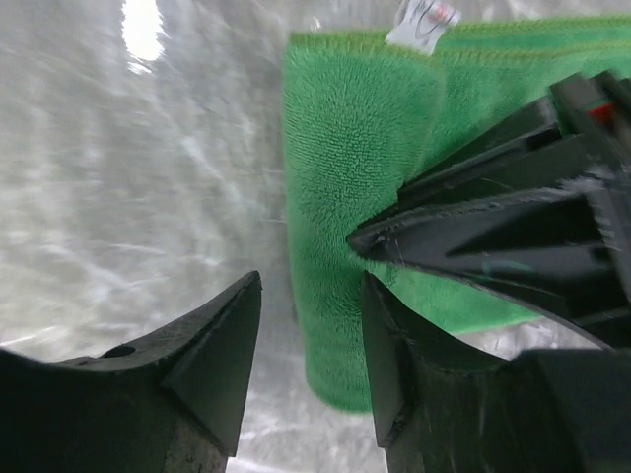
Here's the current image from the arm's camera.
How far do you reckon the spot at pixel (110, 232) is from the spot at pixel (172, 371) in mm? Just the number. 124
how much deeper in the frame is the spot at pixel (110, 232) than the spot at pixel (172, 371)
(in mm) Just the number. 102
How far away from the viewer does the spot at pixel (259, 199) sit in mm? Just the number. 175
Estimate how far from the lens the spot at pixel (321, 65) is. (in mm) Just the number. 119
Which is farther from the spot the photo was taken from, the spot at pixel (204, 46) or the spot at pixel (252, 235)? spot at pixel (252, 235)
